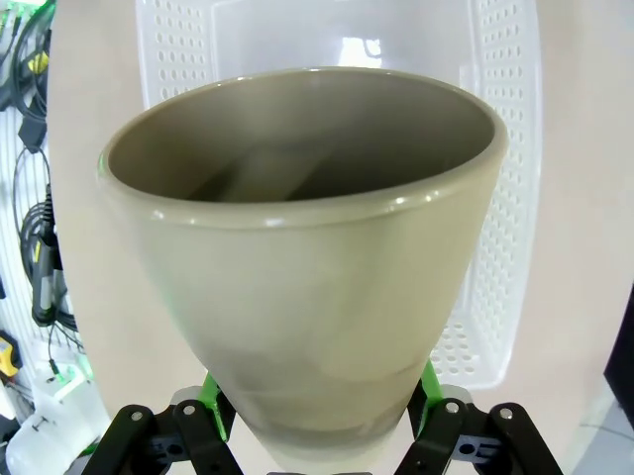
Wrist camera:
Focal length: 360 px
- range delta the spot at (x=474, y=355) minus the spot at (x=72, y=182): -6.0 cm
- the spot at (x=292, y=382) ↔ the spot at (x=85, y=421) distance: 68.2 cm
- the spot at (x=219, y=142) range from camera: 10.8 cm
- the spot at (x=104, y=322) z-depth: 34.0 cm
